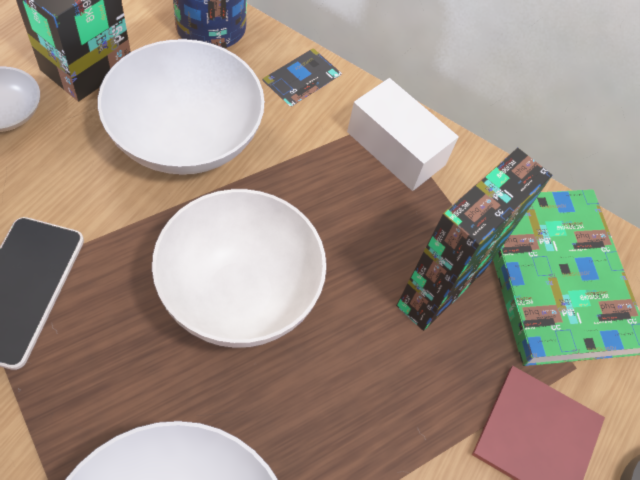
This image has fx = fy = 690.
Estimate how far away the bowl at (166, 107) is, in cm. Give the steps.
Real size ≈ 17.2 cm
Edge pixels: (98, 107), (263, 107)
Size in pixels = 263 - 98 = 165 px
Depth = focal length × real size / size in pixels = 690 × 17.2 / 165 = 71.9 cm
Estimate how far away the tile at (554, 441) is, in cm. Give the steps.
Real size ≈ 9.9 cm
Edge pixels: (490, 412), (590, 457)
Size in pixels = √((590 - 490)² + (457 - 412)²) = 110 px
Depth = focal length × real size / size in pixels = 690 × 9.9 / 110 = 62.1 cm
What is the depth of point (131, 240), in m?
0.704
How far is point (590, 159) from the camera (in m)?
1.039
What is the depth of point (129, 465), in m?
0.569
